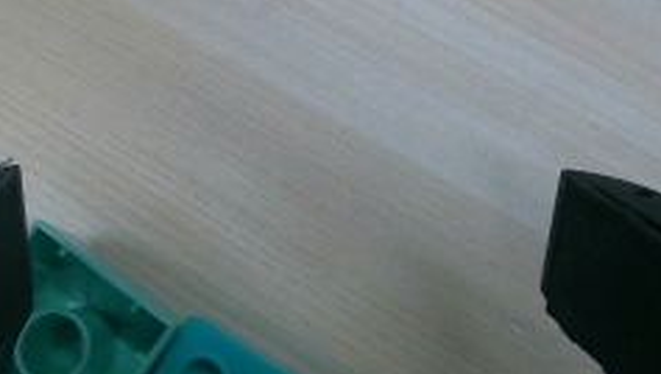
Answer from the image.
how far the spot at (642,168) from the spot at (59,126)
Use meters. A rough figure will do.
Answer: I'd say 0.12 metres.
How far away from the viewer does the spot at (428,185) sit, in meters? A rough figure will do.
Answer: I'd say 0.13 metres.
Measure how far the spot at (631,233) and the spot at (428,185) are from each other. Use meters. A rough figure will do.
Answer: About 0.05 metres apart.
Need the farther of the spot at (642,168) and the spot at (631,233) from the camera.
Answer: The farther one is the spot at (642,168).
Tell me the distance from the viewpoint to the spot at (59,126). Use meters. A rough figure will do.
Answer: 0.13 metres or so.
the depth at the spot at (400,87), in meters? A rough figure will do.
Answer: Estimated at 0.14 metres.
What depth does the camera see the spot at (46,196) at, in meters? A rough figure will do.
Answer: Estimated at 0.12 metres.
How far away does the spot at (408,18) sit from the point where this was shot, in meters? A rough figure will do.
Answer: About 0.14 metres from the camera.
